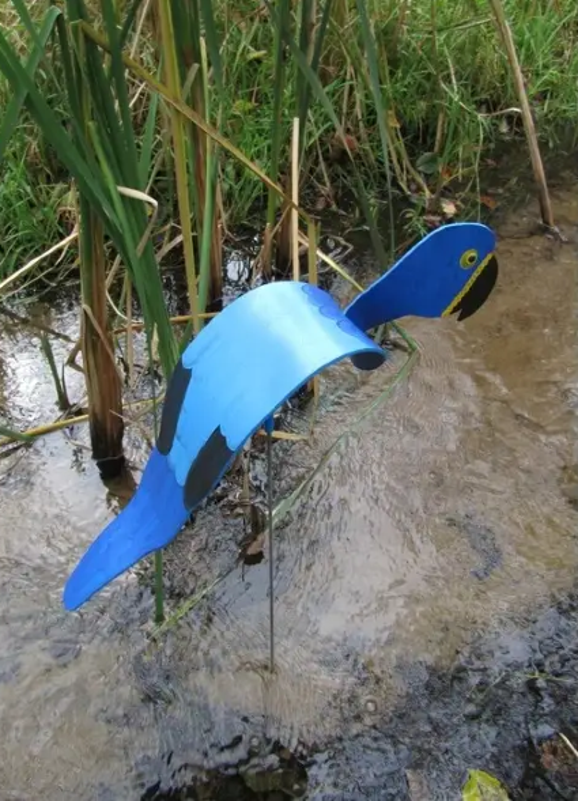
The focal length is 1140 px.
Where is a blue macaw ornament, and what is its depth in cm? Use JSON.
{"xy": [268, 378], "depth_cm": 93.3}
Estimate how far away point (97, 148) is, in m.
1.166
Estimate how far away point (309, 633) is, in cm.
134.6
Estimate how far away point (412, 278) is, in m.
1.031
